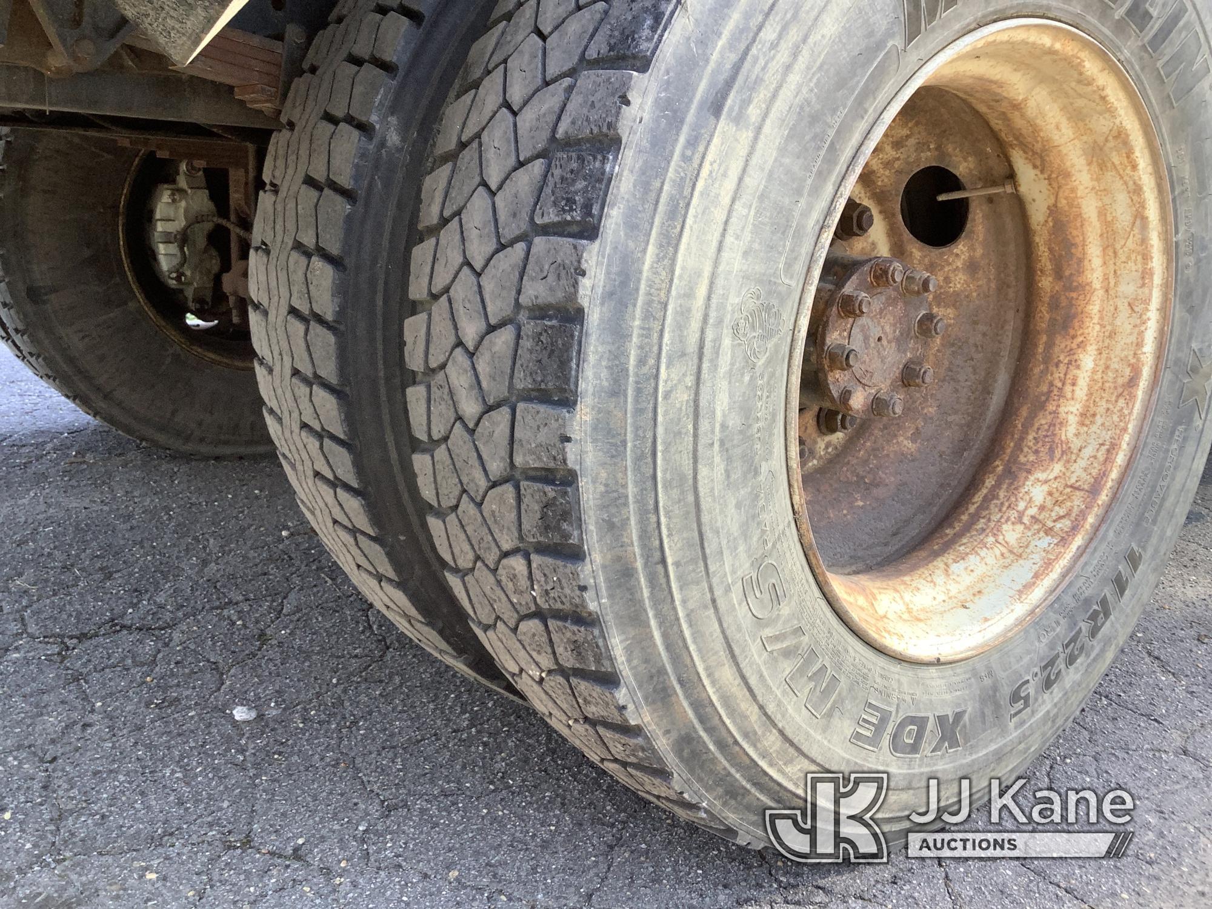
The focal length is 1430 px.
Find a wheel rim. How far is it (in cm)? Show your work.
Location: (986, 350)
Edges: (904, 655), (1054, 25)
Apparent size = √((1054 - 904)² + (655 - 25)²) = 648 px
Actual size ≈ 60.5 cm
Depth = focal length × actual size / apparent size = 1430 × 60.5 / 648 = 133.5 cm
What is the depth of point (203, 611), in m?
1.529
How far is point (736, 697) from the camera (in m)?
1.052
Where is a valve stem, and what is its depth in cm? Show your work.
Location: (979, 191)
Edges: (934, 197), (1017, 186)
Apparent size = √((1017 - 934)² + (197 - 186)²) = 84 px
Actual size ≈ 7.7 cm
Depth = focal length × actual size / apparent size = 1430 × 7.7 / 84 = 131.1 cm
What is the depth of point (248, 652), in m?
1.453
